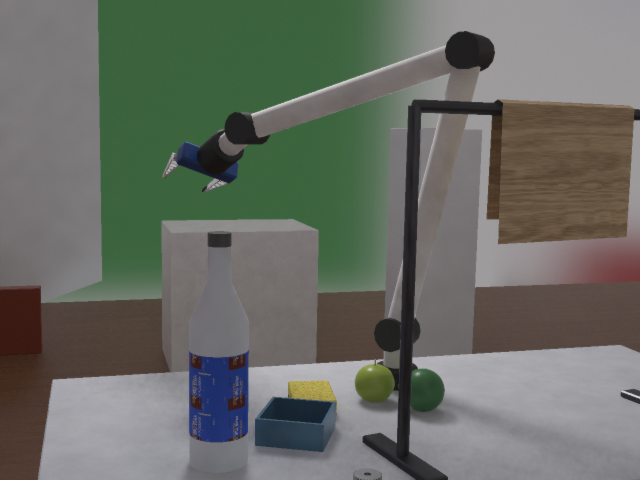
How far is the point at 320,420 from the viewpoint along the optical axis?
1182mm

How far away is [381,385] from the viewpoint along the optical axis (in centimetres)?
126.8

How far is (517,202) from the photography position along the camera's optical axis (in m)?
1.074

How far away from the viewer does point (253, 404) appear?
4.178ft

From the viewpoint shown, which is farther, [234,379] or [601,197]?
[601,197]

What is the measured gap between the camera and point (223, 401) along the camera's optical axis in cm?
100.4

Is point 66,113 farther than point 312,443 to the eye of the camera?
Yes

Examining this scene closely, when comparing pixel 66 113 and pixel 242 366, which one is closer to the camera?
pixel 242 366

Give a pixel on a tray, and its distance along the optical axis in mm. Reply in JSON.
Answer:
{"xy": [295, 430], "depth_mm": 1092}

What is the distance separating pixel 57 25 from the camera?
537.6 cm

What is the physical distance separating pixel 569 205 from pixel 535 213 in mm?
62

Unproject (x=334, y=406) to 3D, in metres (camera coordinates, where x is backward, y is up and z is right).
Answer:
(-1.165, -0.241, 0.021)

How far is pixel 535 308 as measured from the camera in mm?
5474

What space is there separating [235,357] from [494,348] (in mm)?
3599

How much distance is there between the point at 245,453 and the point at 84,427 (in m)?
0.272

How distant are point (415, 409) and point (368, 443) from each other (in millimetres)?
161

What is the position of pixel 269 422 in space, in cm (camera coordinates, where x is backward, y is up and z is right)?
(-109.7, -24.9, -6.9)

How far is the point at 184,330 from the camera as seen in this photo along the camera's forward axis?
377.0 centimetres
